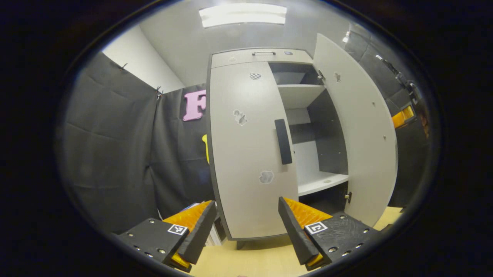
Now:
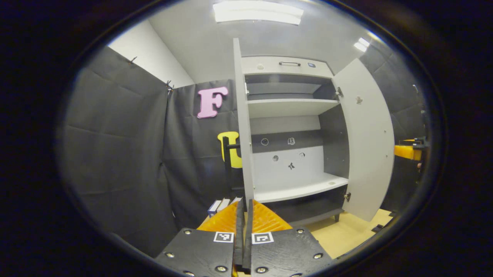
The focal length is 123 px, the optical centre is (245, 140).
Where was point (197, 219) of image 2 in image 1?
hidden
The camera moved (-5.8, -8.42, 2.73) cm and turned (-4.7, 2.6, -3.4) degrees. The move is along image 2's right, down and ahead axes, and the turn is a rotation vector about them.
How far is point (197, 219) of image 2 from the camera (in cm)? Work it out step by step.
Same point in image 1: hidden, so can't triangulate
Estimated depth ≈ 83.4 cm
